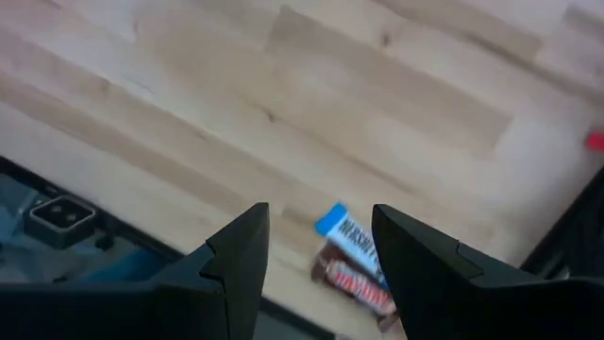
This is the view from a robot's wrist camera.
the blue-and-white wrapped bar @ (x=349, y=234) position wrt fingertips - right 1 inch; down 4 inches; forward 6 inches
